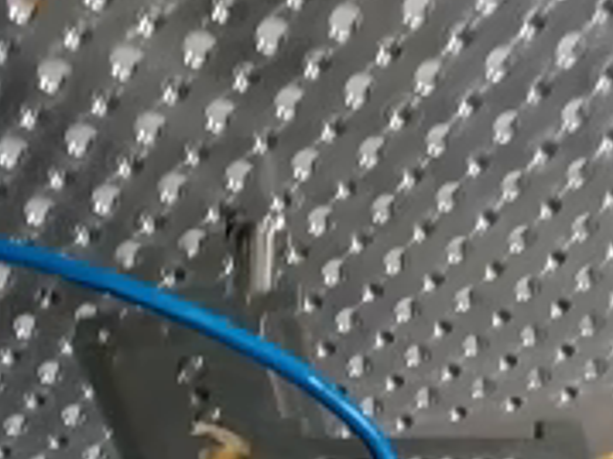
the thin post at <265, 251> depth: 30.5 cm
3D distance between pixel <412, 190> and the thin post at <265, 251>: 4.8 cm
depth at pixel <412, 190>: 31.1 cm
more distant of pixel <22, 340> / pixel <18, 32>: pixel <22, 340>
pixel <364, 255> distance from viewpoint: 32.4 cm
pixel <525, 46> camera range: 28.7 cm
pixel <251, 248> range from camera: 30.8 cm
